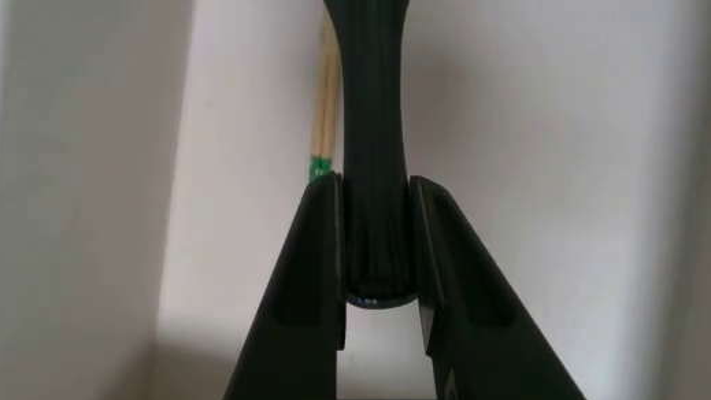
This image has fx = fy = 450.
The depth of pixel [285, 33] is 29.9cm.
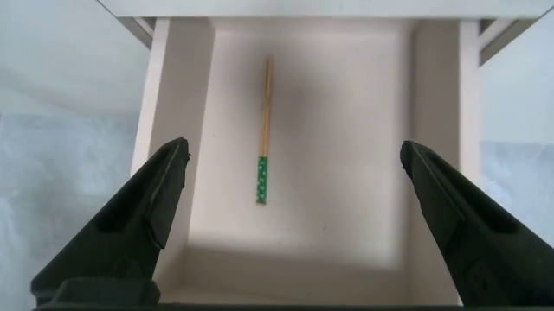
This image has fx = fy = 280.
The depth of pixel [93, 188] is 91.5cm.
